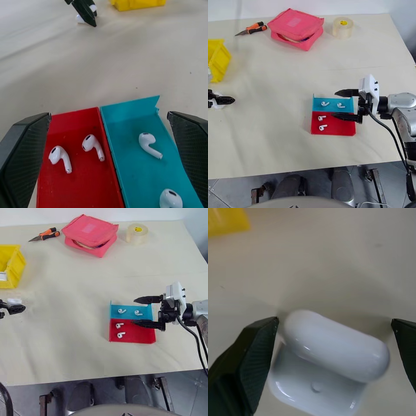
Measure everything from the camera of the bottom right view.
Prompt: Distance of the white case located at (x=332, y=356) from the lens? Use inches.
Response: 3.0 in

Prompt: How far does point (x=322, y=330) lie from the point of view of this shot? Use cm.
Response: 7.9 cm

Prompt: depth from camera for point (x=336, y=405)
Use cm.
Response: 8.4 cm

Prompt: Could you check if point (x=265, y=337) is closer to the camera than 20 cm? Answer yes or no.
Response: Yes

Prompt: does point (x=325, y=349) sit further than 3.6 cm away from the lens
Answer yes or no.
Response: Yes

